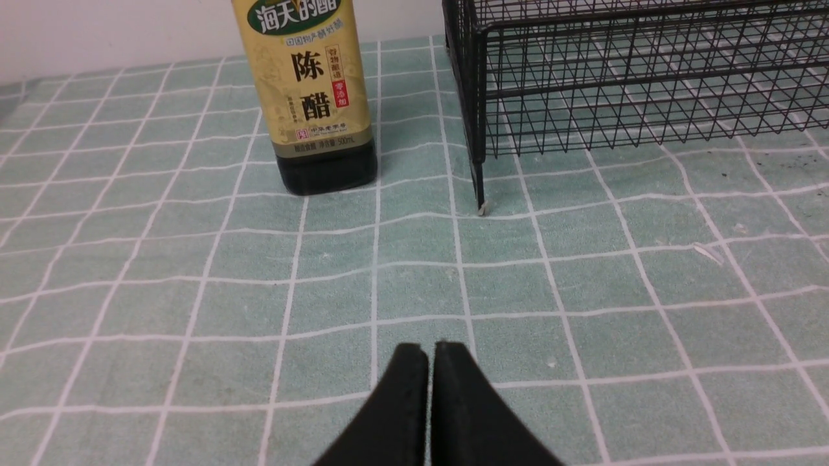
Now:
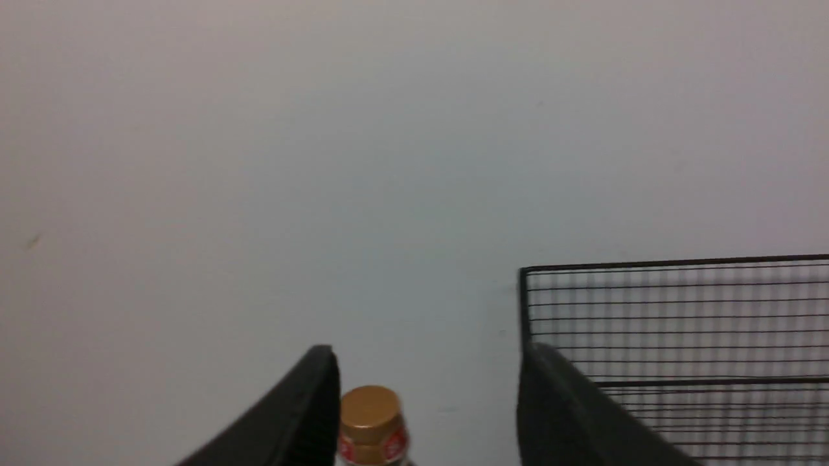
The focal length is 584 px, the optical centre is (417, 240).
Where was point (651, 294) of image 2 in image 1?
out of view
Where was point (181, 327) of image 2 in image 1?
out of view
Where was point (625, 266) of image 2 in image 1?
out of view
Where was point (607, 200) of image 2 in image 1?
out of view
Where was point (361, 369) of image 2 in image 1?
out of view
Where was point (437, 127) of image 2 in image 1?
out of view
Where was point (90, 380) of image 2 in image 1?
out of view
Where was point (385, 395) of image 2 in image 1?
out of view
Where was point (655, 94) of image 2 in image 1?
out of view
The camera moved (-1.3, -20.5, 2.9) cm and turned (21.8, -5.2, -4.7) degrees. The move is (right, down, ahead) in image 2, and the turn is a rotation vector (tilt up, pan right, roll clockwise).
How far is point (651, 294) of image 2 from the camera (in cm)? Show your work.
In image 1: out of view, so can't triangulate
Estimated depth ≈ 47.2 cm
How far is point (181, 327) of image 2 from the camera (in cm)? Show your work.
In image 1: out of view, so can't triangulate
Estimated depth ≈ 50.2 cm
